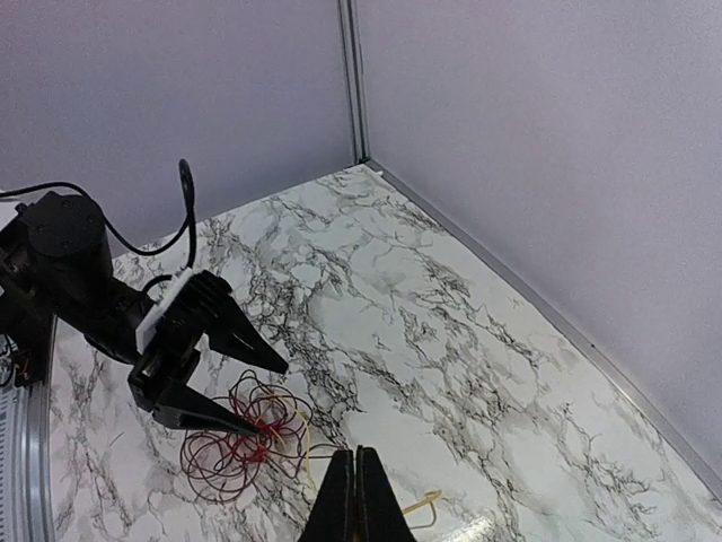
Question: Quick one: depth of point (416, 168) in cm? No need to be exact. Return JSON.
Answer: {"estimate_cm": 72}

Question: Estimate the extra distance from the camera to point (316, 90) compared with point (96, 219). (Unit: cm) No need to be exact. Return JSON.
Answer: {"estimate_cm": 54}

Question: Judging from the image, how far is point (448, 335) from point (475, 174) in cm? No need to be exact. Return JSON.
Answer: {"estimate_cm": 25}

